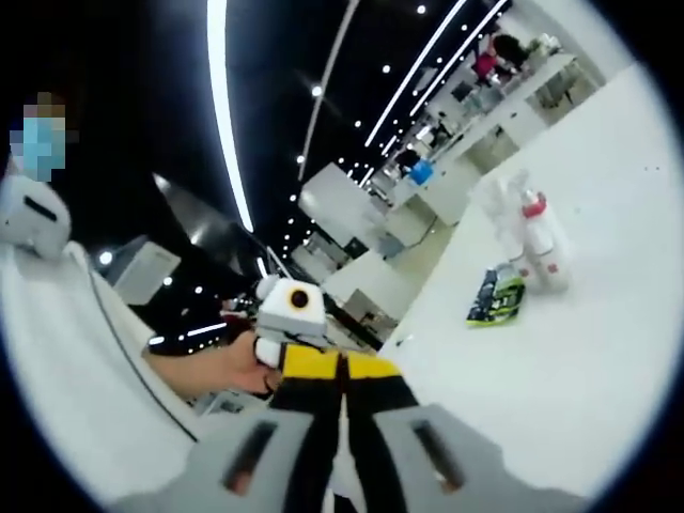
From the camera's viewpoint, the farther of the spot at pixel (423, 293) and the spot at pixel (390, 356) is the spot at pixel (423, 293).
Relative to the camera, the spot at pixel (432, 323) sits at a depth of 45 cm.
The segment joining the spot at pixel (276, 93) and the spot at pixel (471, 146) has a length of 244 cm.
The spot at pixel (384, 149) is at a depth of 492 cm.
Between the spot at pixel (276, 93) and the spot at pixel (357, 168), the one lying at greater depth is the spot at pixel (357, 168).
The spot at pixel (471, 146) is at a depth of 200 cm.
